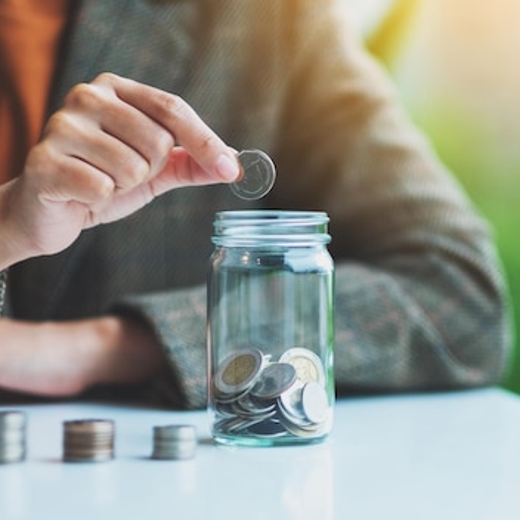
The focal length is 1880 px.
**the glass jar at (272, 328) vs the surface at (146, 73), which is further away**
The surface at (146, 73).

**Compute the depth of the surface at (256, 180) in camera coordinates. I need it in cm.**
96.4 cm.

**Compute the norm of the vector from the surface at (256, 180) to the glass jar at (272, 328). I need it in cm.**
8.4 cm.

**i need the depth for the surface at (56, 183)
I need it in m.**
0.939 m.

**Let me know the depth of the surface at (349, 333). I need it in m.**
1.144 m.

